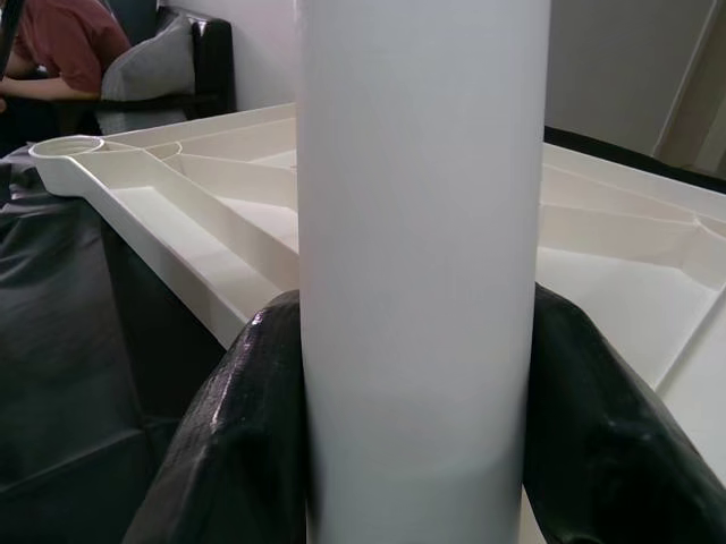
dist point <475, 26> to point <378, 393>, in centimeters? 4.9 centimeters
Please tell me the depth of point <475, 26> as seen from the camera. Answer in centimeters. 5.7 centimeters
How long would a straight line from point <520, 354> to point <585, 331> be, in centimeters? 1.0 centimeters
